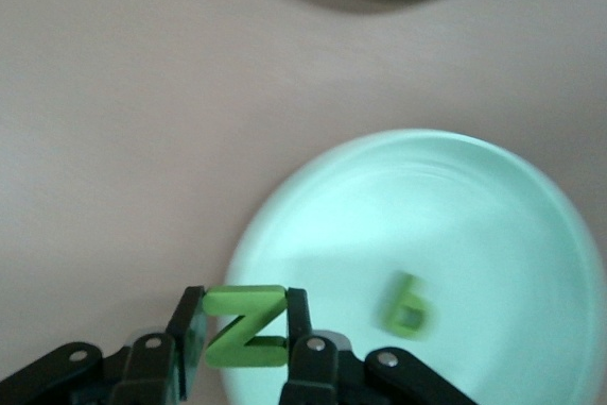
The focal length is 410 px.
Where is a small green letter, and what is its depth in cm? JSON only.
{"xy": [236, 347], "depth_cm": 15.2}
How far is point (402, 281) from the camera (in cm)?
21.6
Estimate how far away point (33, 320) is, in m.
0.207
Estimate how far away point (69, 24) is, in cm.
20.9
